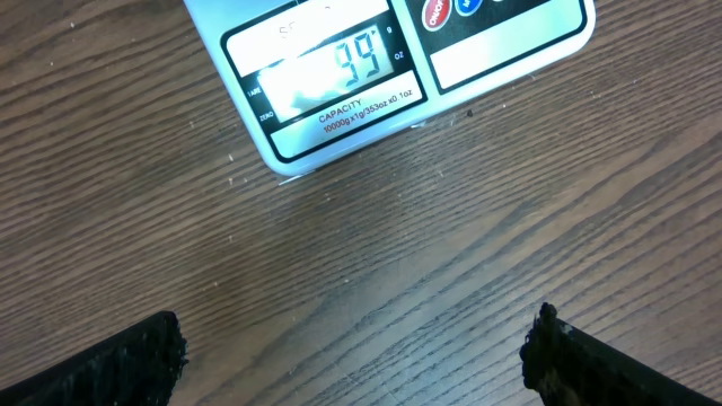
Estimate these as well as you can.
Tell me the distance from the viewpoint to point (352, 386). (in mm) Around 188 millimetres.
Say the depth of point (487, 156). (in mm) Roughly 174 millimetres.
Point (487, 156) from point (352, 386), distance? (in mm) That's roughly 134 millimetres.
